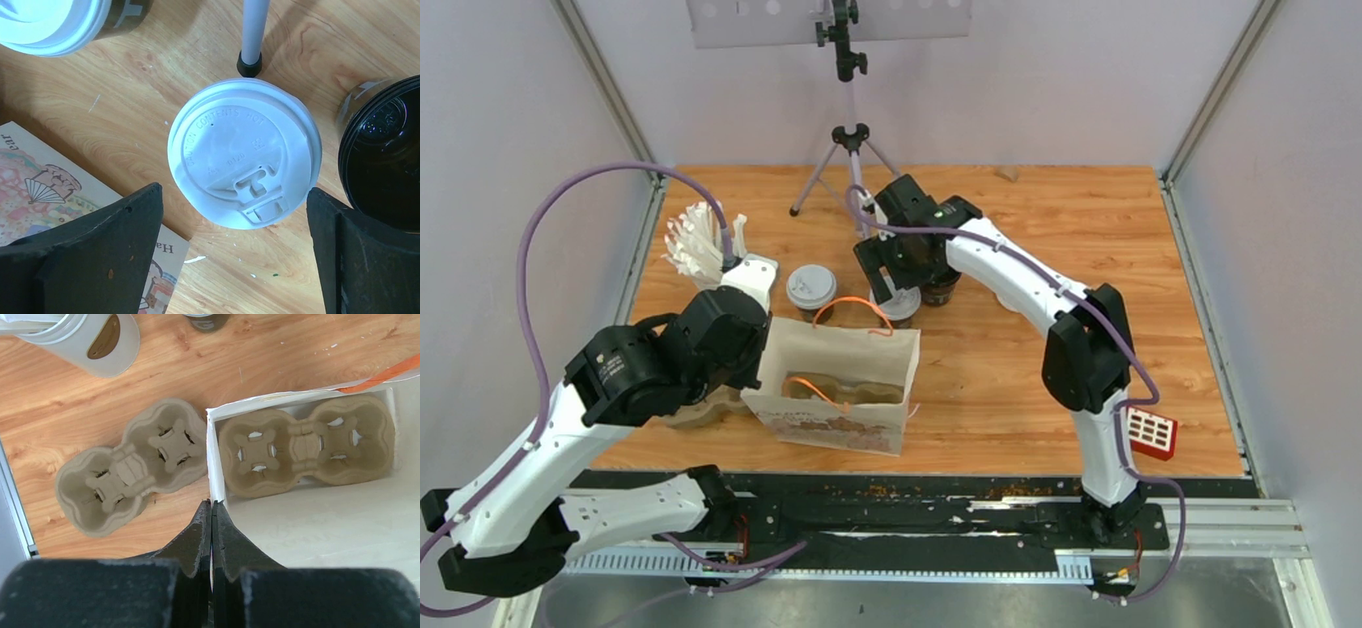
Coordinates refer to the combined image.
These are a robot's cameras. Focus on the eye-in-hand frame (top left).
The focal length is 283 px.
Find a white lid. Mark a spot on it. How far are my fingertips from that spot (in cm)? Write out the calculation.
Where the fingertips would meet: pixel (233, 189), depth ≈ 14.9 cm
White lid: pixel (246, 160), depth ≈ 15.6 cm
Ahead = object depth - fingertip depth = 15.6 - 14.9 = 0.7 cm
Right of the fingertips ≈ 0.7 cm
Down from the fingertips ≈ -1.5 cm
Total distance = sqrt(ahead^2 + right^2 + down^2) = sqrt(0.7^2 + 0.7^2 + (-1.5)^2) = 1.8 cm
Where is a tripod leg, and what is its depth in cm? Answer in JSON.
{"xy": [253, 32], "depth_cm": 16.2}
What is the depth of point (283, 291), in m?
0.32
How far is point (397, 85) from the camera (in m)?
0.13
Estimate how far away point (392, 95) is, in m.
0.13
